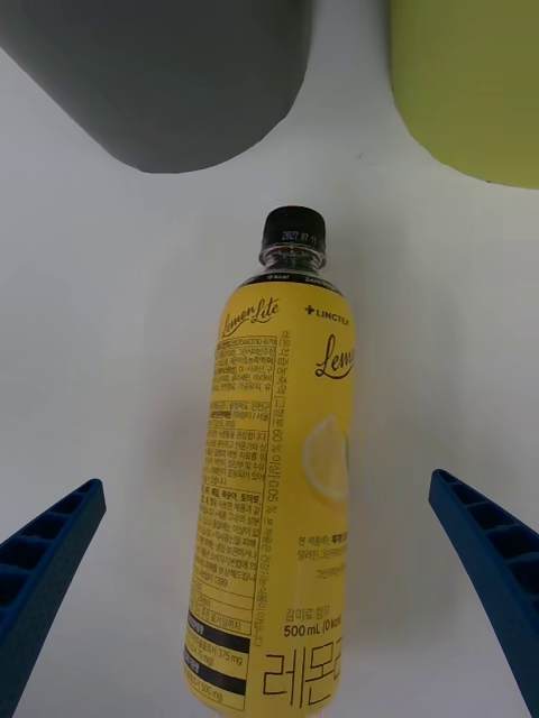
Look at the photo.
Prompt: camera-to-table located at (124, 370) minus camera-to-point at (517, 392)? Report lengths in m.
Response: about 0.042 meters

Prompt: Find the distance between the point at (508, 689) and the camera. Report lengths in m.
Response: about 0.189 meters

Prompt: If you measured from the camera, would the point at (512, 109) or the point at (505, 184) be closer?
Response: the point at (512, 109)

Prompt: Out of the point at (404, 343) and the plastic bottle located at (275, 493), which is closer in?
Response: the plastic bottle located at (275, 493)

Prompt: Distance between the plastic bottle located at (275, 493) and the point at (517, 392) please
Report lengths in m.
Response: about 0.133 meters

